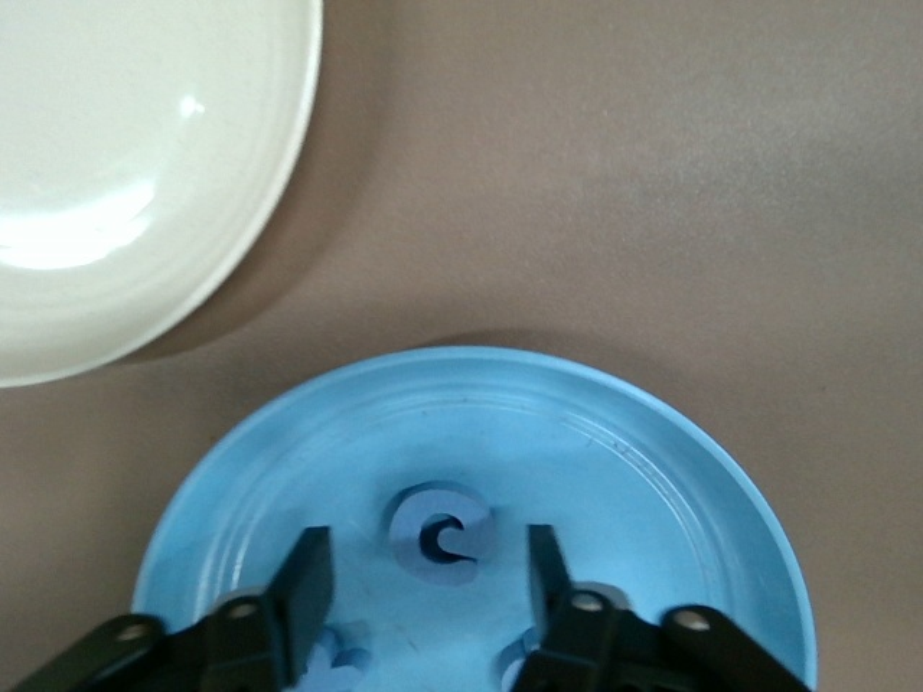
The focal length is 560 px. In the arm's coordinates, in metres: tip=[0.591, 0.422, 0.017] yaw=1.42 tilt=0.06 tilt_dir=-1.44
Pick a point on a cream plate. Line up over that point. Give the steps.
Cream plate: pixel (155, 118)
Going straight down, the gripper lands at: (431, 535)
Gap right in the picture ~ -0.079 m
Gap up in the picture ~ 0.129 m
Picture right, in the arm's axes = (cos(yaw), sin(yaw)) = (cos(1.42), sin(1.42)) = (0.150, 0.989)
Picture up, in the arm's axes = (-sin(yaw), cos(yaw)) = (-0.989, 0.150)
Move = gap right * picture right + gap up * picture up = -0.079 * (0.150, 0.989) + 0.129 * (-0.989, 0.150) = (-0.139, -0.059) m
Goal = tip + move = (0.591, 0.422) + (-0.139, -0.059) = (0.452, 0.363) m
Length of the move = sqrt((-0.139)**2 + (-0.059)**2) = 0.151 m
Lined up before moving (within 0.02 m)? 0.151 >= 0.02, so no
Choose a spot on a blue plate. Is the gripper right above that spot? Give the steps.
Blue plate: pixel (563, 446)
Going straight down, the gripper lands at: (431, 535)
Gap right in the picture ~ 0.041 m
Gap up in the picture ~ 0.028 m
Picture right, in the arm's axes = (cos(yaw), sin(yaw)) = (cos(1.42), sin(1.42)) = (0.150, 0.989)
Picture up, in the arm's axes = (-sin(yaw), cos(yaw)) = (-0.989, 0.150)
Move = gap right * picture right + gap up * picture up = 0.041 * (0.150, 0.989) + 0.028 * (-0.989, 0.150) = (-0.022, 0.045) m
Goal = tip + move = (0.591, 0.422) + (-0.022, 0.045) = (0.569, 0.467) m
Length of the move = sqrt((-0.022)**2 + 0.045**2) = 0.050 m
Lined up (within 0.02 m)? 0.050 >= 0.02, so no
